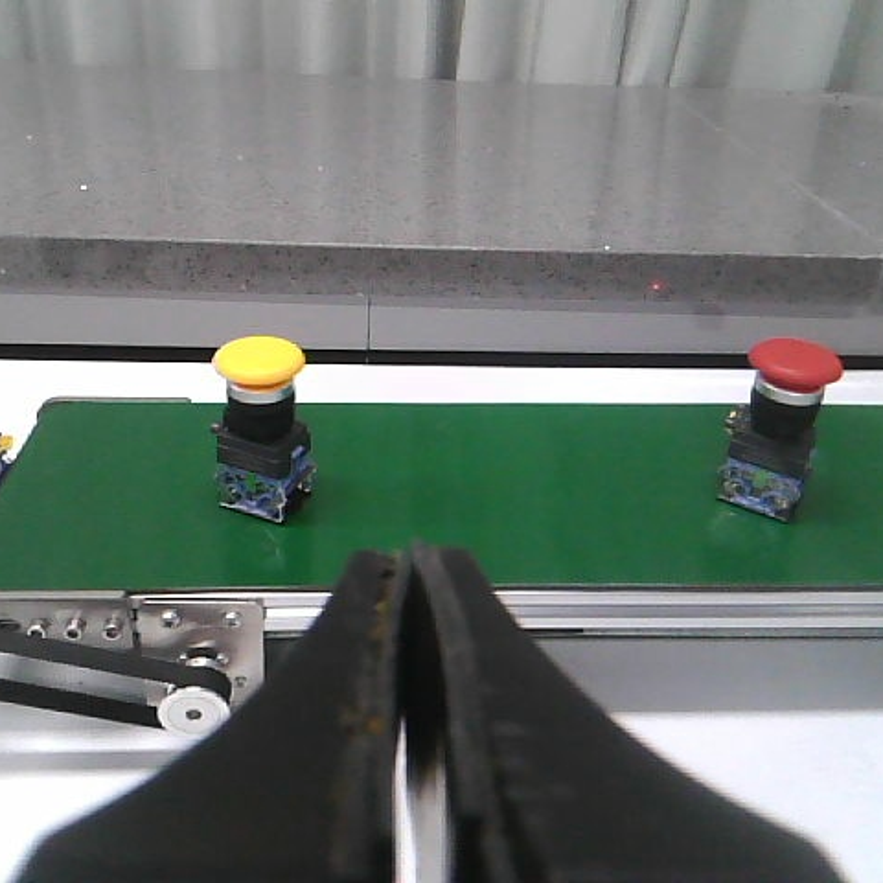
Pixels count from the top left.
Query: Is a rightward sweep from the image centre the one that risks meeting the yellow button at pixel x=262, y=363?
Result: No
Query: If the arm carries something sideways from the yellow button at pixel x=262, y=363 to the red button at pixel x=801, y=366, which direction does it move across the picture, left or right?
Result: Right
